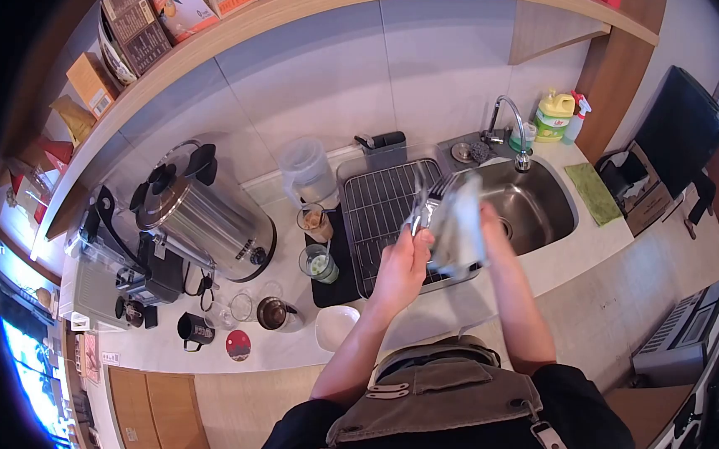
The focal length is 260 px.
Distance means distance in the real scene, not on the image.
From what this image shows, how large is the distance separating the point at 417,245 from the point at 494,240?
0.376 ft

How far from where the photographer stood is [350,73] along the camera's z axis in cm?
58.4

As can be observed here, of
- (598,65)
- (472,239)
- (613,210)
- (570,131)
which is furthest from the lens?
(570,131)

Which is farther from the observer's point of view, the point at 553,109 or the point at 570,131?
the point at 570,131

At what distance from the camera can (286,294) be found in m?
0.71

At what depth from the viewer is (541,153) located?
0.76m

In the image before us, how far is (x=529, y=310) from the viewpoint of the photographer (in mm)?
327

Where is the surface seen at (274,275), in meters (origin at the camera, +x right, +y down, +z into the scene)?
(-0.266, 0.156, 0.758)

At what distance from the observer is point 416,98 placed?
0.69 metres

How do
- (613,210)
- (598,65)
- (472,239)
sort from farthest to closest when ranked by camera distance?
(613,210), (598,65), (472,239)

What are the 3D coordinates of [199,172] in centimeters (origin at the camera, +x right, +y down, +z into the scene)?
(-34.9, -11.2, 47.0)

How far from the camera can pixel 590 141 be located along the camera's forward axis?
88.8cm

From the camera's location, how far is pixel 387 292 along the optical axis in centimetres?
35.2

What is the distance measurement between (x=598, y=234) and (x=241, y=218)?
1122 millimetres

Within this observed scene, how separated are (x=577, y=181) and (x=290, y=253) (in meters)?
1.05

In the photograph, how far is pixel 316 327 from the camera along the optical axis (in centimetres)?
63.5

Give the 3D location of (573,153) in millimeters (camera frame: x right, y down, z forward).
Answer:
(844, -295, 732)

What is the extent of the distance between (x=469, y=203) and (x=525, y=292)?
176 millimetres

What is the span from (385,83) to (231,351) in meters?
0.91

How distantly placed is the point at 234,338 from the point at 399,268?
63.8cm

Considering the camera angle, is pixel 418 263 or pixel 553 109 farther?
pixel 553 109

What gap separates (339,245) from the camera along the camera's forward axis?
29.25 inches

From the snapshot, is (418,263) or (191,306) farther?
(191,306)
